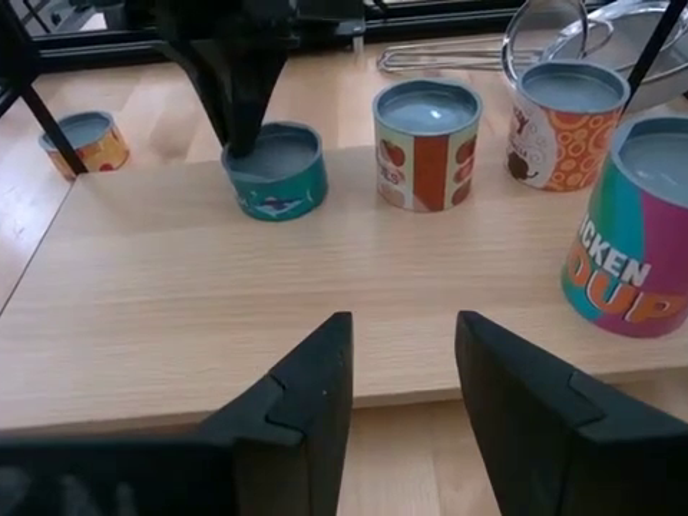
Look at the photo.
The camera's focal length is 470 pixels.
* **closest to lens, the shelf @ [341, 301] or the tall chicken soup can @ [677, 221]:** The tall chicken soup can.
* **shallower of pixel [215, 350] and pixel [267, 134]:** Pixel [215, 350].
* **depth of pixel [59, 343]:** 10.0 inches.
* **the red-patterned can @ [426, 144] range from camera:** 10.1 inches.
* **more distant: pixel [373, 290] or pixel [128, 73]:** Pixel [128, 73].
